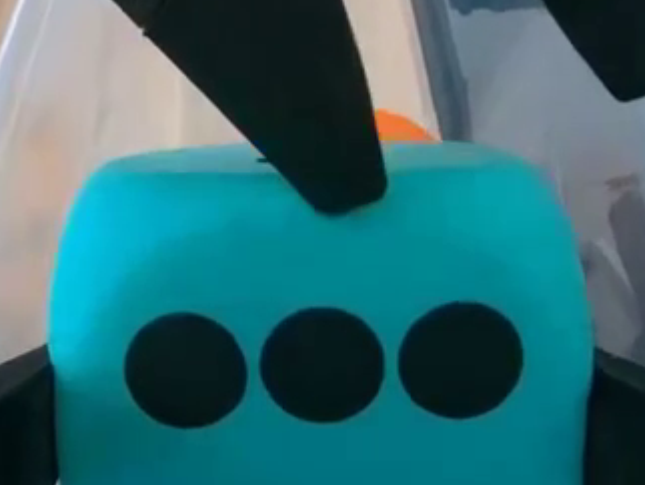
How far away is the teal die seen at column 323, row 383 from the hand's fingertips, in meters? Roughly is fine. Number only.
0.02
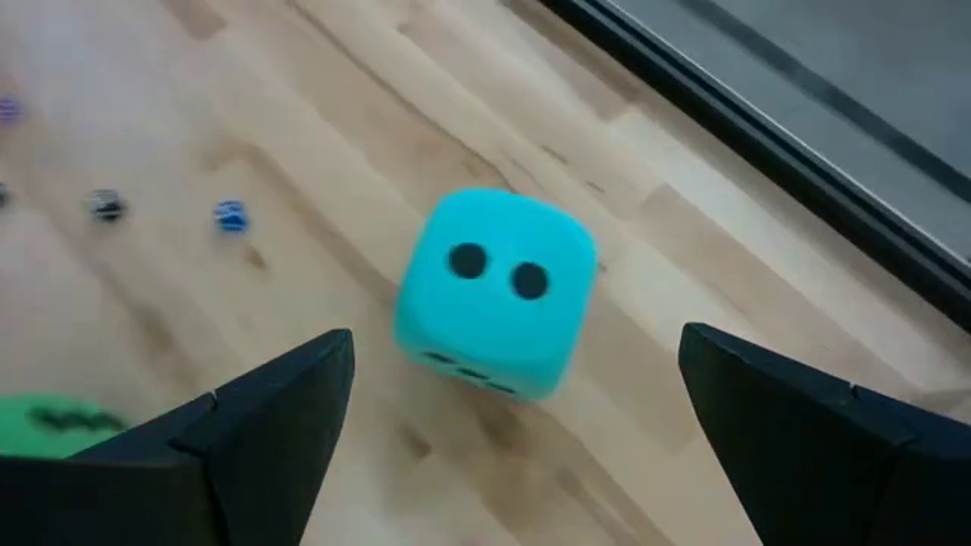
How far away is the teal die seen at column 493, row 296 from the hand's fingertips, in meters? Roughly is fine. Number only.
0.10
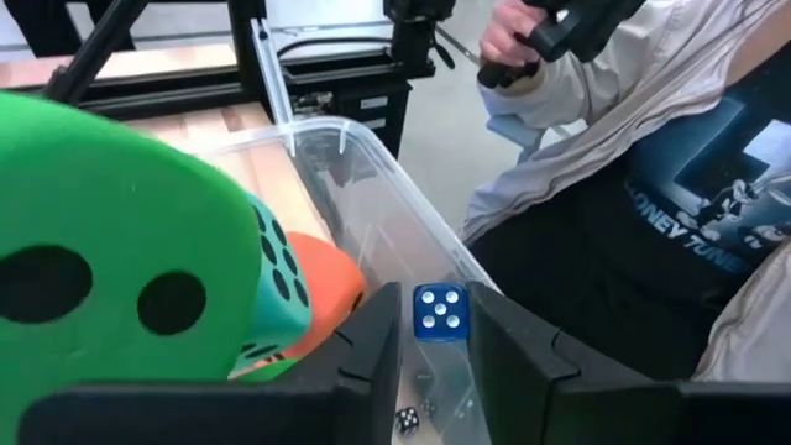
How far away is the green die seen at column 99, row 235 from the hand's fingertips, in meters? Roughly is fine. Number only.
0.08
